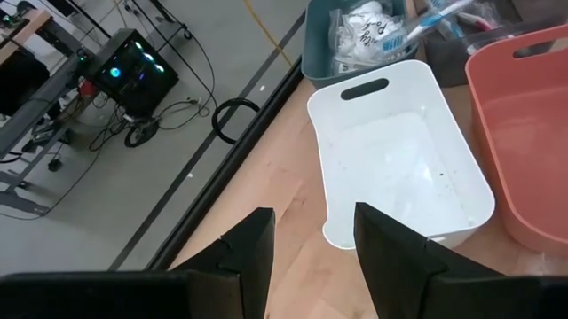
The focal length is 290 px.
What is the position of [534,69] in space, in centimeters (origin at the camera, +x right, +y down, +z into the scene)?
(26.1, -9.7, 29.9)

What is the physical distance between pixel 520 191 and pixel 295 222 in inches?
9.31

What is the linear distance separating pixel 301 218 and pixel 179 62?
252.3 centimetres

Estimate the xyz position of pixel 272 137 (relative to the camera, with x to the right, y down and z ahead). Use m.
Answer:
(-0.021, -0.038, 0.449)

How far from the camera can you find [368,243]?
90 millimetres

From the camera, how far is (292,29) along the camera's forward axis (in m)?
2.046

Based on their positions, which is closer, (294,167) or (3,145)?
(294,167)

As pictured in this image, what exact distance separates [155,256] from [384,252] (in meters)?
0.397

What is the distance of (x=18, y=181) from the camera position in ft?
7.313

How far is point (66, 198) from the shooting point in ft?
7.153

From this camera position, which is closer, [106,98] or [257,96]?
[257,96]

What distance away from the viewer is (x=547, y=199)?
26.6 centimetres

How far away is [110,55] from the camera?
6.560 ft

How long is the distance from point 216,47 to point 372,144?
2.286 metres

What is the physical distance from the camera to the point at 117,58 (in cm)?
202.8

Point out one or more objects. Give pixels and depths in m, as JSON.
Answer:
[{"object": "white bin", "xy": [400, 168], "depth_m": 0.338}]

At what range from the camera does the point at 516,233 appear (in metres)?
0.229

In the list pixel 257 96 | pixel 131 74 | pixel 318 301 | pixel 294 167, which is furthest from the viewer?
pixel 131 74
